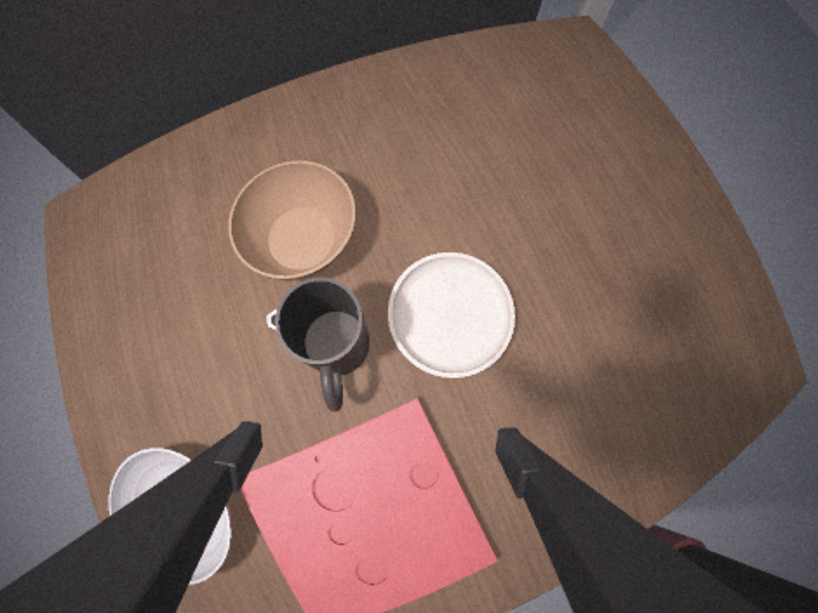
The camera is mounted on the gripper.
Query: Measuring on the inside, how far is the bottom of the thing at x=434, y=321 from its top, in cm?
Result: About 1.6 centimetres
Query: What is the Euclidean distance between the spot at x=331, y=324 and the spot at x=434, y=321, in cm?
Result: About 10.5 centimetres
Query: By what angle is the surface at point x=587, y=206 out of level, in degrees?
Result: About 0 deg
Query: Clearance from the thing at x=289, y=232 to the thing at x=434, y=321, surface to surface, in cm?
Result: About 6.1 centimetres
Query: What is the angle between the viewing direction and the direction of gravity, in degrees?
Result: About 14 deg
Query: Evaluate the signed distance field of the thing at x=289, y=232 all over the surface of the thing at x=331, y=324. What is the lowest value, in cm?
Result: About 2.4 centimetres
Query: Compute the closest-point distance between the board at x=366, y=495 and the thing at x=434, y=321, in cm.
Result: About 2.7 centimetres
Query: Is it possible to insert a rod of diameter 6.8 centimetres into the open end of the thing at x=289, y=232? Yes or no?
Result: Yes
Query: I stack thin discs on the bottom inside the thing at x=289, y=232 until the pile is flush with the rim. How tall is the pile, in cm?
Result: About 5.4 centimetres
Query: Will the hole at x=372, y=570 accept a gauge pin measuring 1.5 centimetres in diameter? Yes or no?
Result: Yes
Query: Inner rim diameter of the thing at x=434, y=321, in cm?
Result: About 12.0 centimetres
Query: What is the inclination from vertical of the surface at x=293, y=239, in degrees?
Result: About 90 deg
